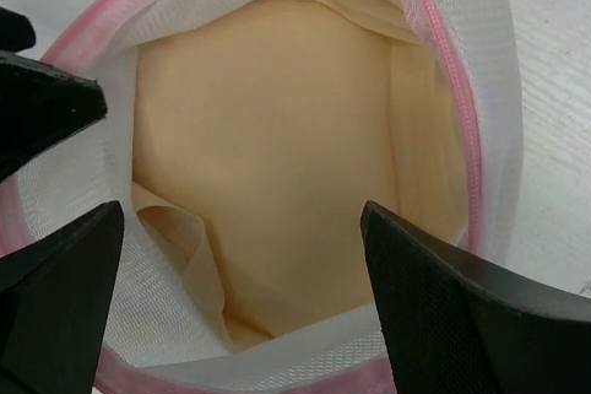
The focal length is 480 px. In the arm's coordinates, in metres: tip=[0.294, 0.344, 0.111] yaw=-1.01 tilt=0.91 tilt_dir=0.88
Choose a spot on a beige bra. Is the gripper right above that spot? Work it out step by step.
Beige bra: at (294, 150)
Spot straight below the gripper: (253, 196)
Error right in the picture ≈ 0.013 m
Error up in the picture ≈ 0.015 m
Picture right, in the arm's axes = (cos(yaw), sin(yaw)) = (cos(-1.01), sin(-1.01)) = (0.532, -0.847)
Picture up, in the arm's axes = (-sin(yaw), cos(yaw)) = (0.847, 0.532)
Move = error right × picture right + error up × picture up = 0.013 × (0.532, -0.847) + 0.015 × (0.847, 0.532) = (0.020, -0.003) m
Target = tip + move = (0.294, 0.344) + (0.020, -0.003) = (0.314, 0.341) m
Length of the move = √(0.020² + (-0.003)²) = 0.02022 m
Lined up (within 0.02 m)? 0.02022 ≥ 0.02, so no
